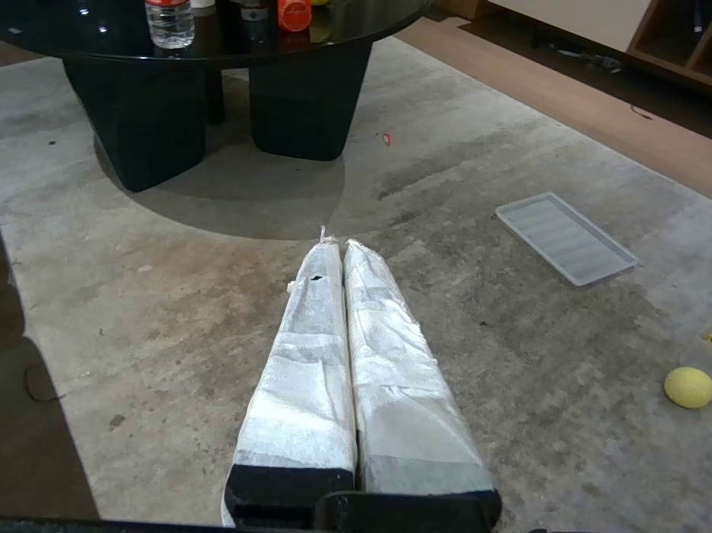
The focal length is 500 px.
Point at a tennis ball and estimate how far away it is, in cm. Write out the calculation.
Pixel: (688, 384)
Edge pixels: (682, 406), (697, 368)
Span in pixels = √((697 - 682)² + (406 - 368)²) = 41 px
Physical span ≈ 6.8 cm
Depth = focal length × physical span / span in pixels = 500 × 6.8 / 41 = 82.9 cm
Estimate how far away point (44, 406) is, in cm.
81.7
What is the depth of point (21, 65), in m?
1.691
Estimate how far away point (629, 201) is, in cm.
122.6
